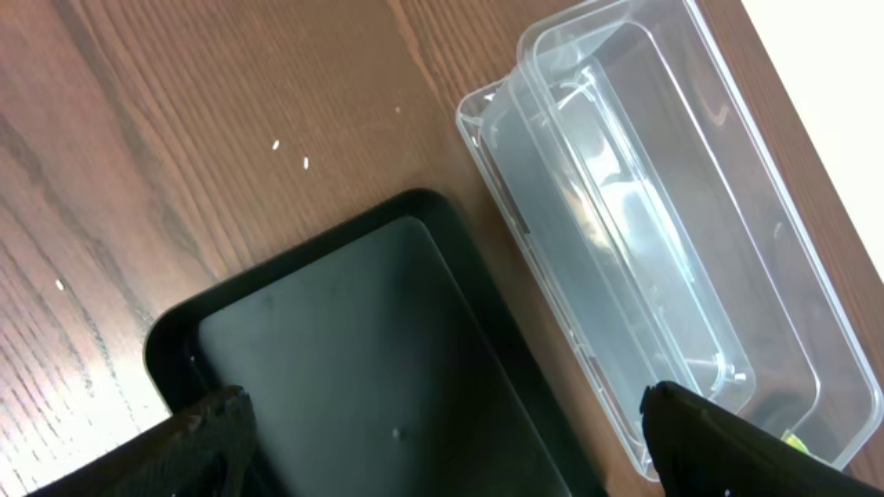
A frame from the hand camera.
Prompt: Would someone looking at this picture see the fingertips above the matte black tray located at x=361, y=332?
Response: no

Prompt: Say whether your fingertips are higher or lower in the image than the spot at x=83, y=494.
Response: higher

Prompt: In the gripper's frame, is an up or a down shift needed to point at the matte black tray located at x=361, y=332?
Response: down

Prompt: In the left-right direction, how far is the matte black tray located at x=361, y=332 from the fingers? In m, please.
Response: 0.054 meters left

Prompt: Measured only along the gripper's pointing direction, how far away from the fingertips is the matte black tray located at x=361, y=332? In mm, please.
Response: approximately 168 millimeters

